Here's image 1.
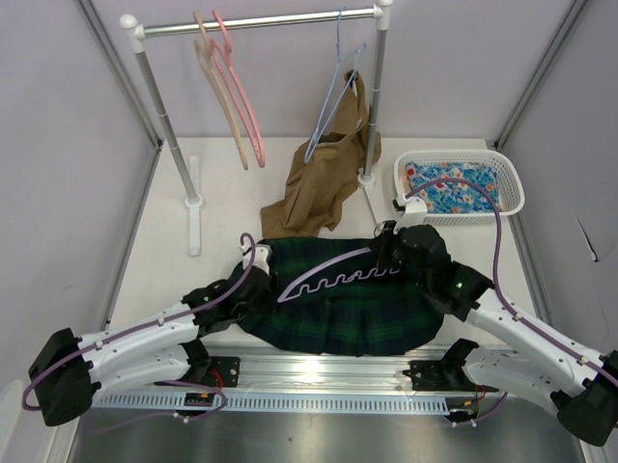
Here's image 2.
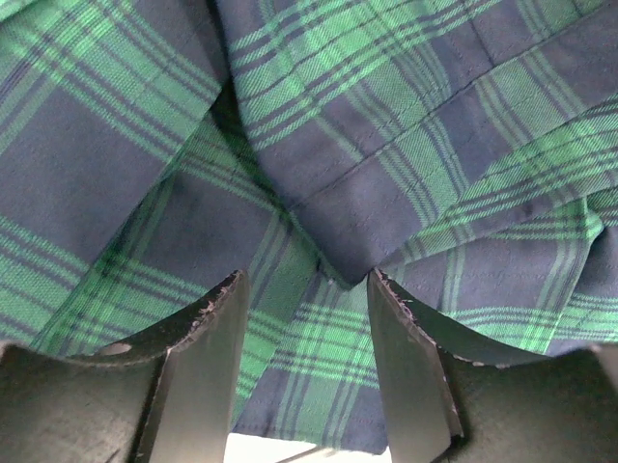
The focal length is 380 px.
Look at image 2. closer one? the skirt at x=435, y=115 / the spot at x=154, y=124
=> The spot at x=154, y=124
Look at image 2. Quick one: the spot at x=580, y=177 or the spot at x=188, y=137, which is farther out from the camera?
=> The spot at x=580, y=177
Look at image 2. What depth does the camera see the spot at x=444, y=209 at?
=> 15.5 centimetres
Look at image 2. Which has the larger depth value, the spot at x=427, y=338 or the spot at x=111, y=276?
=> The spot at x=111, y=276
